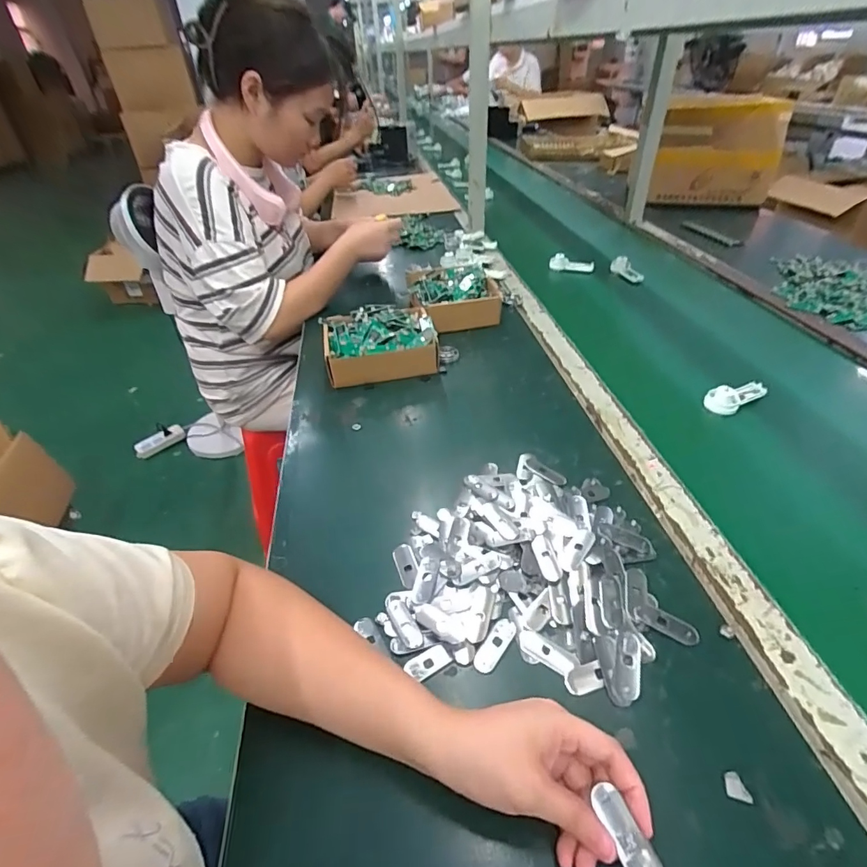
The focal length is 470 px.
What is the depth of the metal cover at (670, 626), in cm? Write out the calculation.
Edge pixels: (634, 609), (699, 641)
Actual size ≈ 6.2 cm
Apparent size = √((699 − 634)² + (641 − 609)²) = 72 px
Depth = focal length × actual size / apparent size = 470 × 6.2 / 72 = 40.5 cm
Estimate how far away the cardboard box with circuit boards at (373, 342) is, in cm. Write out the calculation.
Edge pixels: (323, 347), (438, 347)
Actual size ≈ 18.3 cm
Apparent size = 438 − 323 = 115 px
Depth = focal length × actual size / apparent size = 470 × 18.3 / 115 = 74.8 cm
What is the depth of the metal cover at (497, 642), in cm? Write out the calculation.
Edge pixels: (510, 620), (478, 672)
Actual size ≈ 5.1 cm
Apparent size = √((510 − 478)² + (672 − 620)²) = 61 px
Depth = focal length × actual size / apparent size = 470 × 5.1 / 61 = 39.3 cm
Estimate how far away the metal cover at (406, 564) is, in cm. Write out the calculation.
Edge pixels: (397, 546), (412, 588)
Actual size ≈ 4.4 cm
Apparent size = √((412 − 397)² + (588 − 546)²) = 45 px
Depth = focal length × actual size / apparent size = 470 × 4.4 / 45 = 46.0 cm
